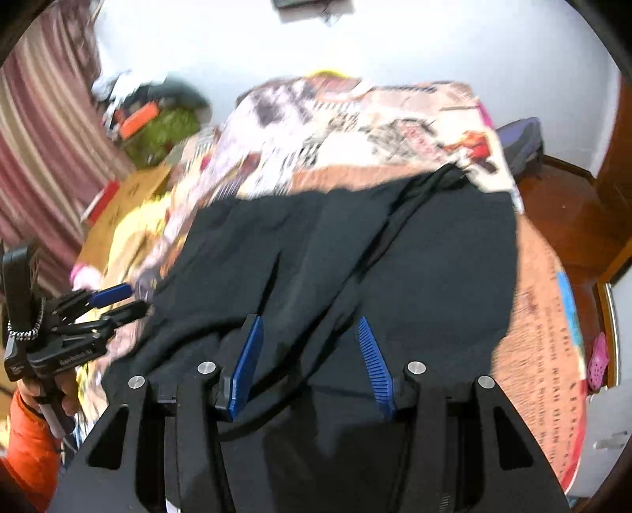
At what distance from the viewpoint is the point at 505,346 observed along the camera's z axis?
0.436 feet

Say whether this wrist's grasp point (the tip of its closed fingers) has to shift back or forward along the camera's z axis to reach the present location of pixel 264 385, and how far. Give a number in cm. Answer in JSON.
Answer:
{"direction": "forward", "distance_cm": 3.6}

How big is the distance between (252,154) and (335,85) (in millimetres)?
361

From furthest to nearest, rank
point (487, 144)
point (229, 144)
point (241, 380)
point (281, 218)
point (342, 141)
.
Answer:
point (229, 144), point (487, 144), point (342, 141), point (281, 218), point (241, 380)

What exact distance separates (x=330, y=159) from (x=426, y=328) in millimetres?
283

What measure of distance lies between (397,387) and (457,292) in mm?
147

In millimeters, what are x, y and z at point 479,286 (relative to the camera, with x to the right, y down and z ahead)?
(148, 21, 171)

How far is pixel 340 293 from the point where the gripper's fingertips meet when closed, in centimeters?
7.2

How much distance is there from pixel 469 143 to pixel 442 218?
1.246ft

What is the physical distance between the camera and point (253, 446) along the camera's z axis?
0.141m

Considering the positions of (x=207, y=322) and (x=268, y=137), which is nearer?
(x=207, y=322)

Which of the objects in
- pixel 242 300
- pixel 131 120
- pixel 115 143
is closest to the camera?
pixel 242 300

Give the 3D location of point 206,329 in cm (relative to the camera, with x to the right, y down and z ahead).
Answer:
(-10.8, 7.1, 23.5)

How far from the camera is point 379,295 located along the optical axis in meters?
0.197

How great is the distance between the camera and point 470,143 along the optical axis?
1.384 ft

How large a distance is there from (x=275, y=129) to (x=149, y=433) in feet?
2.057

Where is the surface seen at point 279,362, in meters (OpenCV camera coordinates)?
(-0.021, 0.075, 0.169)

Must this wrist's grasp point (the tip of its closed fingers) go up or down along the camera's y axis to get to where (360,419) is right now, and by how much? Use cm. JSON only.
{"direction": "down", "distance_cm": 6.9}

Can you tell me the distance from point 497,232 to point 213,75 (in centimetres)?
176.4

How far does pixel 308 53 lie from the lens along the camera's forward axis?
39.50 inches

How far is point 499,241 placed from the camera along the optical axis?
0.639 feet

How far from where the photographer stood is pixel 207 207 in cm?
43.5

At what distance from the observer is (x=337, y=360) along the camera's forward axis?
0.553 feet

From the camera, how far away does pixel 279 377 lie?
0.557 feet

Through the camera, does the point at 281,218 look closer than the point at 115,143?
Yes

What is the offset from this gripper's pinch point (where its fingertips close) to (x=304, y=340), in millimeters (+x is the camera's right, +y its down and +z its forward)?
(-4, 24, 52)

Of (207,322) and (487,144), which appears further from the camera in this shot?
(487,144)
